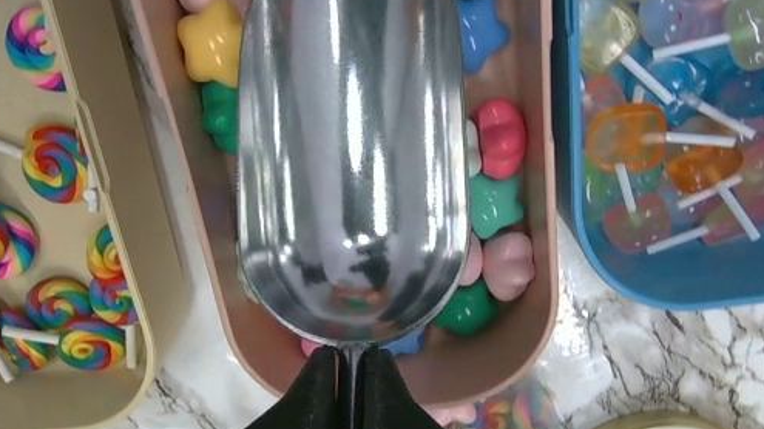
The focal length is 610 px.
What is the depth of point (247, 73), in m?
0.126
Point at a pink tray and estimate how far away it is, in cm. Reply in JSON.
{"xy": [537, 241], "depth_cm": 19.1}
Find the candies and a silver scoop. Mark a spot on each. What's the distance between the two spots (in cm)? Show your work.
Candies: at (502, 138), depth ≈ 17.9 cm
Silver scoop: at (352, 141), depth ≈ 12.5 cm
Difference in the image plane ≈ 4.4 cm
Depth difference = 17.9 - 12.5 = 5.4 cm
Straight-line distance = √(difference in the image plane² + depth difference²) = √(4.4² + 5.4²) = 7.0 cm
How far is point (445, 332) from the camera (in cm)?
21.7
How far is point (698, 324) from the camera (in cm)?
23.0
